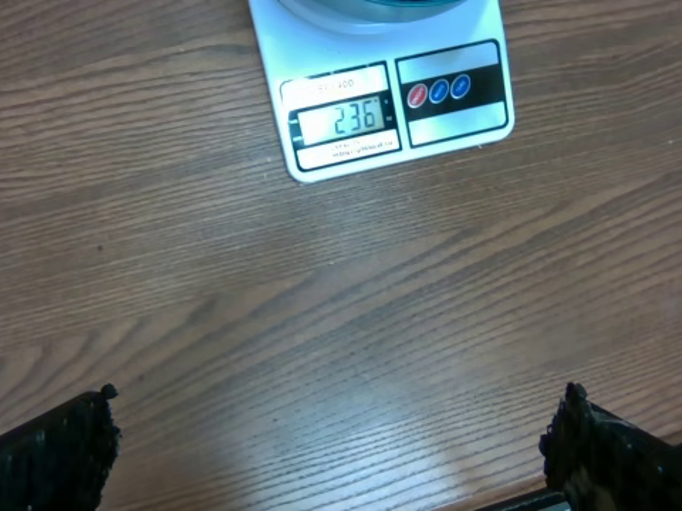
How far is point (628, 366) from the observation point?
1.127 ft

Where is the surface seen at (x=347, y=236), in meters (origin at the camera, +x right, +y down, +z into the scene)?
(0.004, -0.013, 0.315)

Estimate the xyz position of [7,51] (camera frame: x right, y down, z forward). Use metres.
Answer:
(-0.208, -0.127, 0.285)

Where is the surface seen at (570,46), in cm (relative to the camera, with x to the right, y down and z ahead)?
(15.9, -14.6, 31.8)

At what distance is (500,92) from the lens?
0.299 metres

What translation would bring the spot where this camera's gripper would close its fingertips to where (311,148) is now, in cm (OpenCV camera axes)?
(-1.7, -10.2, 19.7)

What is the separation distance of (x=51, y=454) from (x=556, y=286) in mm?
328

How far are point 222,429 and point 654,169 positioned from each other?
36.0 centimetres

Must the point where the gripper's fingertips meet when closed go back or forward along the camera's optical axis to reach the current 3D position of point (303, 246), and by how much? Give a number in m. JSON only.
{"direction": "forward", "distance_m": 0.218}

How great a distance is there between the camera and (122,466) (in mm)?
314

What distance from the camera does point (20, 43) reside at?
285mm

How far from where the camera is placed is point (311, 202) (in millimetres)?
311

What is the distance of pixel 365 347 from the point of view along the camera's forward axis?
0.323m

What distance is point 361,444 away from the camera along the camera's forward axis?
0.330 metres

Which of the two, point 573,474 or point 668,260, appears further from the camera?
point 668,260

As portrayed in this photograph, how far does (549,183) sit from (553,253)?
5.0 centimetres

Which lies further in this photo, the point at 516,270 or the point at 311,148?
the point at 516,270

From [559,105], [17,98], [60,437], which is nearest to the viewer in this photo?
[60,437]

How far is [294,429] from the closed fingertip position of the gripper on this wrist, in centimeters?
24.7

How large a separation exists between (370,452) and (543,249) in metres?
0.192

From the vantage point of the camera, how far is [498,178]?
0.322 meters

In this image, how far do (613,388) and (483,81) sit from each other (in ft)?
0.803

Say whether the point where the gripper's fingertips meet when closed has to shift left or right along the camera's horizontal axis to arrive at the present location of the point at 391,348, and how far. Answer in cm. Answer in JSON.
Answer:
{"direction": "right", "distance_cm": 3.6}

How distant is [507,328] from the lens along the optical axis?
0.332 m

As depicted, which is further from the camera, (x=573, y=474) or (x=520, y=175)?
(x=520, y=175)

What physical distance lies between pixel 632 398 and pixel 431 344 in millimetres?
165

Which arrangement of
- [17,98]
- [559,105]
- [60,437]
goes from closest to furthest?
[60,437]
[17,98]
[559,105]
